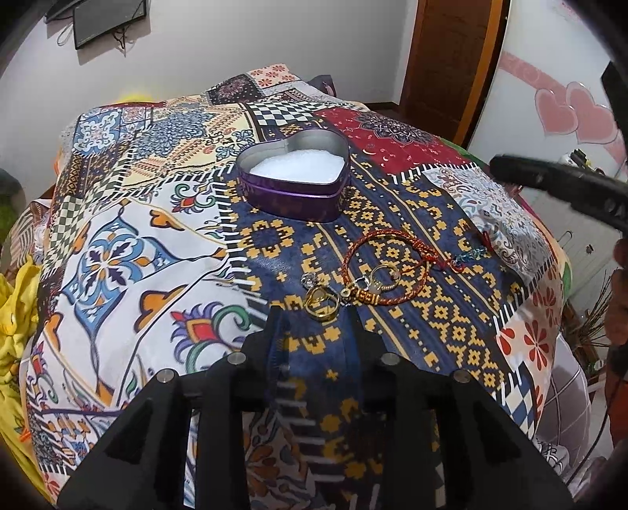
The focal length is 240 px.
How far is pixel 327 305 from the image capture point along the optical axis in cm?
14.0

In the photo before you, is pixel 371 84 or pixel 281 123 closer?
pixel 281 123

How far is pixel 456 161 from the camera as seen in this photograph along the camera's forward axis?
25.1 centimetres

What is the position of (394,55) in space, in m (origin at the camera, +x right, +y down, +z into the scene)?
(0.660, -1.649, 1.424)

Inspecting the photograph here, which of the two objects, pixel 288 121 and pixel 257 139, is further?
pixel 288 121

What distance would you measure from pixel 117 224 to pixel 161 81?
128.9 cm

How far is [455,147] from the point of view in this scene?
28.7 centimetres

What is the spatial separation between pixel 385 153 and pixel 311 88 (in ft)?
1.55

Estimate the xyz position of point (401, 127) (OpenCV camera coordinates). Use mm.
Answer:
(120, -174, 287)

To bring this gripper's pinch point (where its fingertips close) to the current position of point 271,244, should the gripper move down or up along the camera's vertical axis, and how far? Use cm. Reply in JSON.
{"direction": "up", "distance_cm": 4.1}

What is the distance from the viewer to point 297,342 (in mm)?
119

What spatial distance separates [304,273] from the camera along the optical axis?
15.5 centimetres

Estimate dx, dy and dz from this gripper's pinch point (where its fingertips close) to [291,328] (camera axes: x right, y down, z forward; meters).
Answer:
(-0.012, 0.006, -0.004)

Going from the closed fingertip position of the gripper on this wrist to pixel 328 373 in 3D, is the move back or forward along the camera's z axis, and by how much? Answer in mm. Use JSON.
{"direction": "back", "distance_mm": 24}

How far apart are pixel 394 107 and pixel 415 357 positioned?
2.35 m

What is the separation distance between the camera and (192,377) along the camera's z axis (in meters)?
0.07

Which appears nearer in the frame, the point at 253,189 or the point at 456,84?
the point at 253,189

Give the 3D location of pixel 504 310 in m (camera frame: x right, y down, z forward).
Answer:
(0.132, 0.040, 0.126)

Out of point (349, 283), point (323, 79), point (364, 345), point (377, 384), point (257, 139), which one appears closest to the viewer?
point (377, 384)

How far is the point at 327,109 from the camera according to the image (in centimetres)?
33.3

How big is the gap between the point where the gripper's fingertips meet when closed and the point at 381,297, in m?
0.04

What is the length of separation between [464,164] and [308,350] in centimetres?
28.6

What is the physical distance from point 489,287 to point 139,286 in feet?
0.75

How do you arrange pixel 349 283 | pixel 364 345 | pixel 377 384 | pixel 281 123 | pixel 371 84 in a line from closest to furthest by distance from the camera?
pixel 377 384
pixel 364 345
pixel 349 283
pixel 281 123
pixel 371 84

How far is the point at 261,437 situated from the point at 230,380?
0.04 m

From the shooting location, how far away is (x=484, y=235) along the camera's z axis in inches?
6.53

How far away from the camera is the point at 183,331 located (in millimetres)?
100
